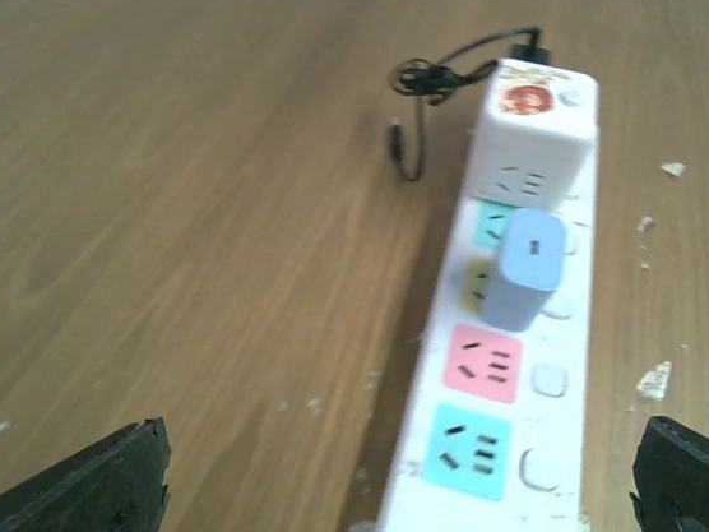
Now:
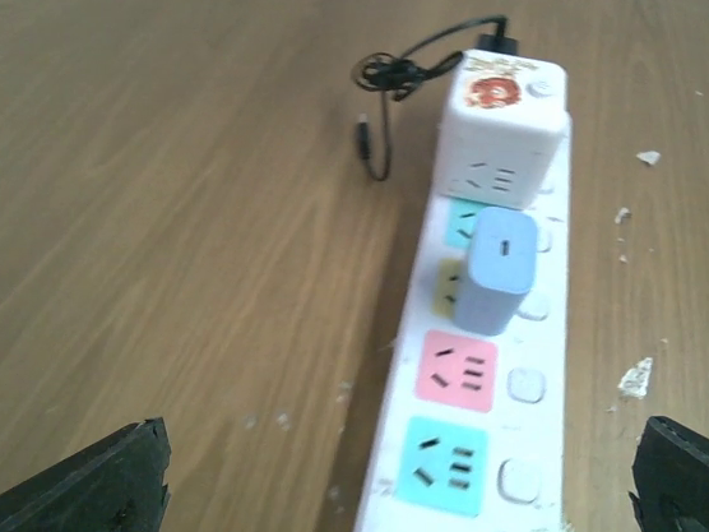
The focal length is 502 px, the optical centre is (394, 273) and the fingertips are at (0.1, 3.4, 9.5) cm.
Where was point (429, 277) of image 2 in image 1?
[458, 274]
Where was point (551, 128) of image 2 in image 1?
[581, 135]
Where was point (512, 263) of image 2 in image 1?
[541, 262]
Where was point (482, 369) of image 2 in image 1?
[507, 363]
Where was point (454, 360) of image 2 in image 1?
[481, 353]
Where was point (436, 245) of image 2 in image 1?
[466, 244]
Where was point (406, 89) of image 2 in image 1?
[442, 94]
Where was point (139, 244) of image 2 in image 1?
[180, 233]
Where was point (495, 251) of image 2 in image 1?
[525, 250]
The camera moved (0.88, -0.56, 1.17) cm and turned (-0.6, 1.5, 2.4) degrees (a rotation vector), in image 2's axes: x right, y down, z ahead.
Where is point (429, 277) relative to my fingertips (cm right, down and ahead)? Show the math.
Same point in image 1: (458, 274)
Lens distortion: small
Without the rotation = (458, 274) rotated by (0.6, -1.5, -2.4) degrees = (445, 266)
Shift in x = 445 - 429 = 16 px
Pixels from centre = 445 - 394 = 51 px
Depth = (focal length * move right - pixels from centre * move ahead) / shift = (502 * 0.88 - 51 * 1.17) / 16 = (441.76 - 59.67) / 16 = 382.09 / 16 = 23.9 cm
Right of the camera = (x - centre x) * depth / focal length = (429 - 394) * 23.9 / 502 = 1.7 cm
Down from the camera = (y - centre y) * depth / focal length = (277 - 273) * 23.9 / 502 = 0.2 cm
From the fingertips = (right, down, depth) - fingertips = (1.7, 0.2, 23.9) - (0.1, 3.4, 9.5) = (1.6, -3.2, 14.4) cm
Would closing now pinch that exact spot? no
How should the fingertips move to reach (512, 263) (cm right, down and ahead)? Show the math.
Same point in image 1: (541, 262)
Lens distortion: small
Without the rotation = (541, 262) rotated by (0.6, -1.5, -2.4) degrees = (526, 251)
Shift in x = 526 - 512 = 14 px
Pixels from centre = 526 - 394 = 132 px
Depth = (focal length * move right - pixels from centre * move ahead) / shift = (502 * 0.88 - 132 * 1.17) / 14 = (441.76 - 154.44) / 14 = 287.32 / 14 = 20.5 cm
Right of the camera = (x - centre x) * depth / focal length = (512 - 394) * 20.5 / 502 = 4.8 cm
Down from the camera = (y - centre y) * depth / focal length = (263 - 273) * 20.5 / 502 = -0.4 cm
From the fingertips = (right, down, depth) - fingertips = (4.8, -0.4, 20.5) - (0.1, 3.4, 9.5) = (4.7, -3.8, 11.0) cm
Would closing now pinch that exact spot? no
